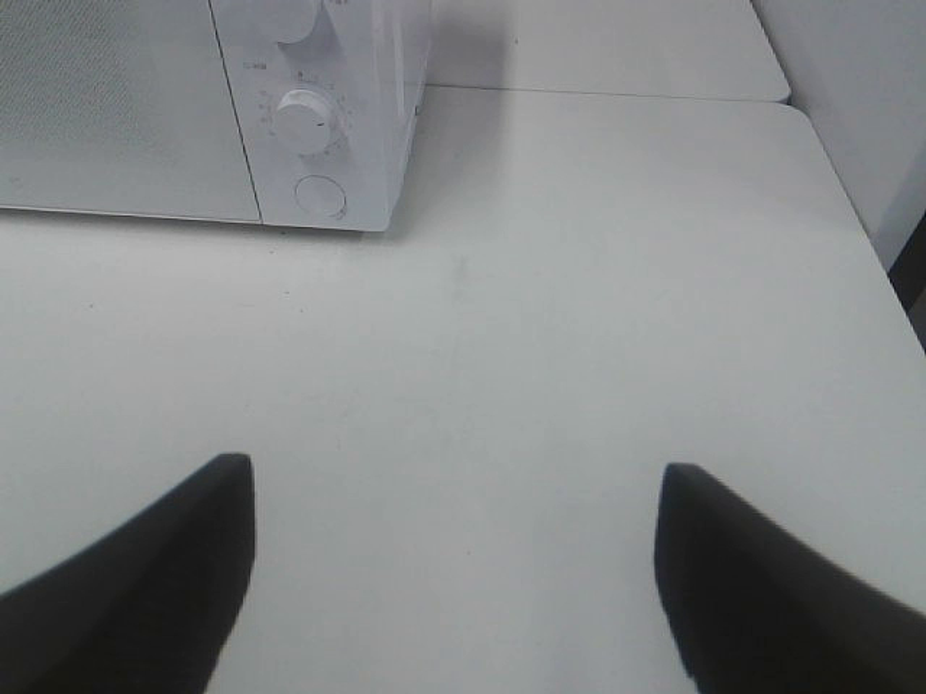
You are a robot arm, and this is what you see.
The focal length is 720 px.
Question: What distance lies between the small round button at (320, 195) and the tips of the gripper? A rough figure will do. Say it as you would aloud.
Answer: Forty centimetres

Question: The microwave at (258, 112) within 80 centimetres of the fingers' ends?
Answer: Yep

